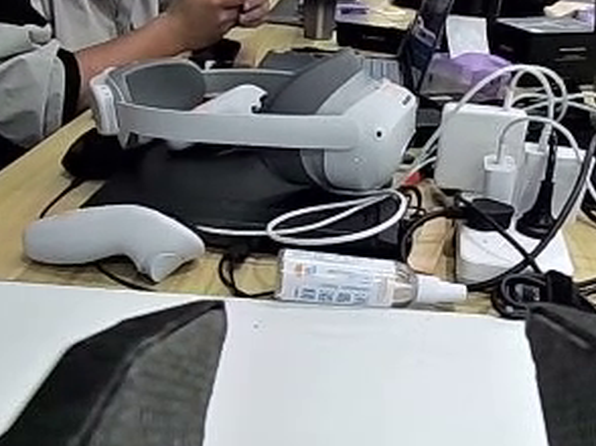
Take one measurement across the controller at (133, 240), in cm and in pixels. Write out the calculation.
True span ≈ 12.7 cm
Endpoints: (33, 225), (204, 252)
Span in pixels = √((204 − 33)² + (252 − 225)²) = 173 px
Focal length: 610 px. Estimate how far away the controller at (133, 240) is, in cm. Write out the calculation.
Depth = focal length × true span ÷ span in pixels = 610 × 12.7 ÷ 173 = 44.8 cm
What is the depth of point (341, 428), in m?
0.349
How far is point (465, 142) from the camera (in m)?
0.556
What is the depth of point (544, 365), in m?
0.092
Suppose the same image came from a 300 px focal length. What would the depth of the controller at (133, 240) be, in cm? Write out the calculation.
Depth = focal length × true span ÷ span in pixels = 300 × 12.7 ÷ 173 = 22.0 cm
